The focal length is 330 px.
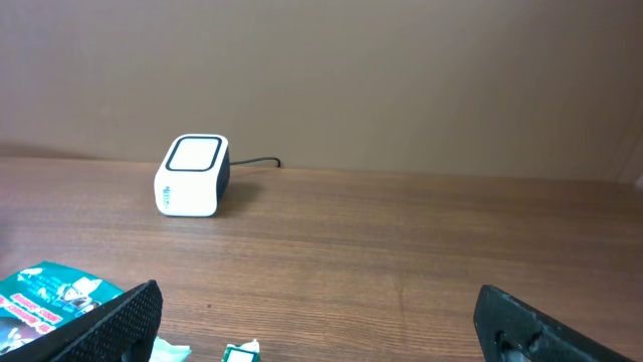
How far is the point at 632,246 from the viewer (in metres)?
0.429

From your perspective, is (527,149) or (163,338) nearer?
(163,338)

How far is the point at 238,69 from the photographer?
56.9cm

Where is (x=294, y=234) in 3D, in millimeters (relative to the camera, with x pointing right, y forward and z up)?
(-32, 438, -74)

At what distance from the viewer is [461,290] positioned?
13.78 inches

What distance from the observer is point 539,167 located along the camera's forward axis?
0.607 metres

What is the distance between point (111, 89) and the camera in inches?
23.79

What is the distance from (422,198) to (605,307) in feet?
0.849

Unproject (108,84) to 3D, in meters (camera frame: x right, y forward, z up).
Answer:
(-0.391, 0.601, 0.176)

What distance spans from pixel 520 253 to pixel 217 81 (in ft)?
1.773

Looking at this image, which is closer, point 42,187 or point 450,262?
point 450,262

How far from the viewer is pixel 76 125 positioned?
0.643 m

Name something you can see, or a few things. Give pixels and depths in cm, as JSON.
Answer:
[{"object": "scanner", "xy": [193, 176], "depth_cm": 45.9}]

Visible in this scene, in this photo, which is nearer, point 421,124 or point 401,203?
point 401,203

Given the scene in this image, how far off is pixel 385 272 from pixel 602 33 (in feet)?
1.661

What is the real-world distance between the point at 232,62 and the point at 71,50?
29.3cm

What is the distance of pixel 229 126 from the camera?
0.619 meters

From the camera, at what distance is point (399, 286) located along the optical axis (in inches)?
13.96
